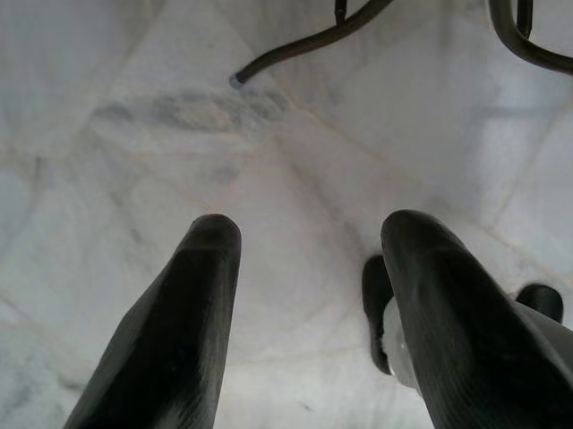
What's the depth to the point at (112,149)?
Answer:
0.720m.
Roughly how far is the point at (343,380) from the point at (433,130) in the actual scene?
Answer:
0.456m.
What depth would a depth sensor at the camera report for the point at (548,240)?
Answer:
0.600m.
